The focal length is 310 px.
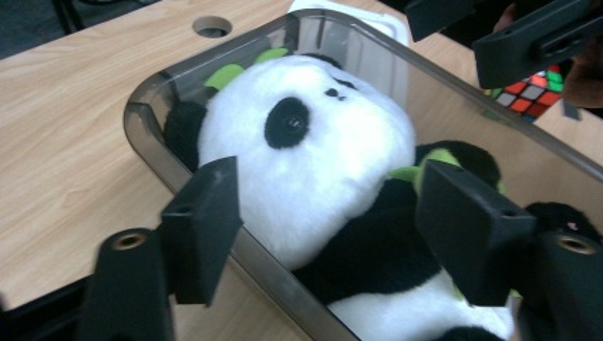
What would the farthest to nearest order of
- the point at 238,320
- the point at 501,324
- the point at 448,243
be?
1. the point at 238,320
2. the point at 501,324
3. the point at 448,243

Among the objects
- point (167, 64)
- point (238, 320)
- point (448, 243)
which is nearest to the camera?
point (448, 243)

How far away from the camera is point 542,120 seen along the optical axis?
1.261ft

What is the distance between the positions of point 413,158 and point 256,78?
0.313 feet

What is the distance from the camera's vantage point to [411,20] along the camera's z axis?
7.69 inches

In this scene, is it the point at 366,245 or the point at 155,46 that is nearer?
the point at 366,245

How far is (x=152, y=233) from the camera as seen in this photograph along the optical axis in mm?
69

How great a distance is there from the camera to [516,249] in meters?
0.07

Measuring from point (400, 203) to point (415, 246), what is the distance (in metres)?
0.02

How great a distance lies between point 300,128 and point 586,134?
428 millimetres

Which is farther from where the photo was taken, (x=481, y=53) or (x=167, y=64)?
(x=167, y=64)

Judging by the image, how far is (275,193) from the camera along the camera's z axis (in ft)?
0.44

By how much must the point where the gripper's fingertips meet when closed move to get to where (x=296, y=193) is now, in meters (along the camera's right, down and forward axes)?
(-0.012, 0.003, 0.021)

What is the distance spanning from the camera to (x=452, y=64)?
421mm

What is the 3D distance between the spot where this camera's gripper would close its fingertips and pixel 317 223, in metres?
0.03

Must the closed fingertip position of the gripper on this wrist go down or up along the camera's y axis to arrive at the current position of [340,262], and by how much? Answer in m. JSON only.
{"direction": "down", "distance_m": 0.032}

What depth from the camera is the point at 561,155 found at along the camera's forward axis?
0.556ft

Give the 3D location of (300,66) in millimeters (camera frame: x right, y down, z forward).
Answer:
(0, -56, 163)

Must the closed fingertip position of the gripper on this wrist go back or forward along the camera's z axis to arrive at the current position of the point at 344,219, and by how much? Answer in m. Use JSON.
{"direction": "forward", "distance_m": 0.025}

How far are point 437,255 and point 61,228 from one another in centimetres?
26.0

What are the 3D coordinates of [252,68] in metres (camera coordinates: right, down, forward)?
(-0.026, -0.055, 0.165)

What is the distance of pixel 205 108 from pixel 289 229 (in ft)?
0.26

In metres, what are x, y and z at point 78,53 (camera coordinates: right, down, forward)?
(-0.242, -0.128, 0.332)

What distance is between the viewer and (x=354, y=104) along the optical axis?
0.15 m

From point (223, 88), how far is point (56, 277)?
7.06 inches

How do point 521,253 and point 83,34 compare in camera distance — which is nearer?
point 521,253

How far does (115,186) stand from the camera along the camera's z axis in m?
0.25
